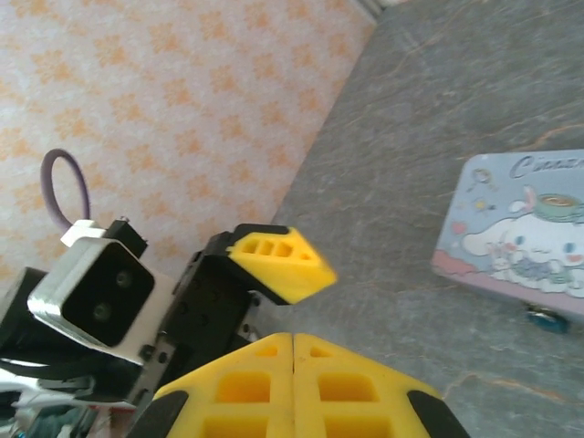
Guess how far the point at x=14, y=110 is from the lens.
0.566 meters
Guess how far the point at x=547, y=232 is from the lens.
0.278 meters
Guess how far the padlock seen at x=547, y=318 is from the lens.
0.289 meters
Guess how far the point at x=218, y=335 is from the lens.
0.220 meters
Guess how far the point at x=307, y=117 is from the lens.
0.812 meters
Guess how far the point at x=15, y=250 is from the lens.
0.614 meters
